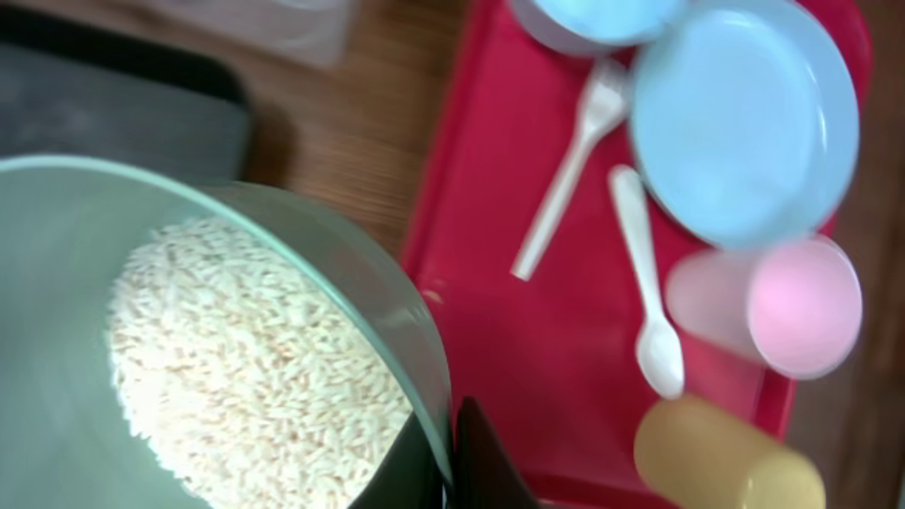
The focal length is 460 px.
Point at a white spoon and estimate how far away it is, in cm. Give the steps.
Pixel: (658, 352)
Endpoints: (628, 167), (666, 397)
Apparent span = √((666 − 628)² + (397 − 167)²) = 233 px
Physical span ≈ 15.9 cm
Distance = focal length × physical span ÷ apparent span = 460 × 15.9 ÷ 233 = 31.4 cm
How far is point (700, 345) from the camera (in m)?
0.33
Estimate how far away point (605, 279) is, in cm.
31.7
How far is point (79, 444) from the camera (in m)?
0.11
